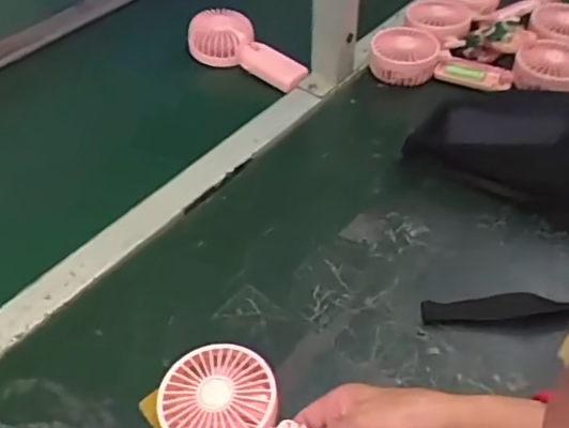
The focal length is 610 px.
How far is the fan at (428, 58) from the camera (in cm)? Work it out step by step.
Opposite edges: (368, 65), (512, 73)
True size ≈ 18.7 cm
Size in the image = √((512 - 368)² + (73 - 65)²) = 144 px
Distance from the camera = focal length · true size / size in the image = 610 · 18.7 / 144 = 79.2 cm
